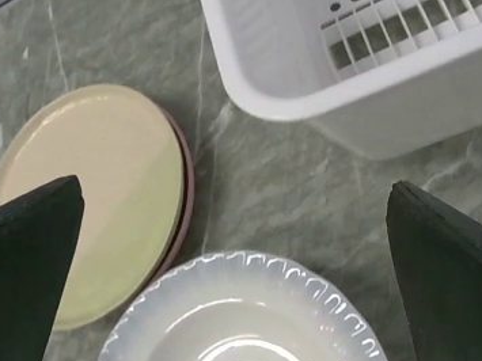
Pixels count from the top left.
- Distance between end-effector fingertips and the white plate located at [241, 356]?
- 24.9cm
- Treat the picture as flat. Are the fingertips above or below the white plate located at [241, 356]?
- above
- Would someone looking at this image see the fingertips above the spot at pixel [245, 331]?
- yes
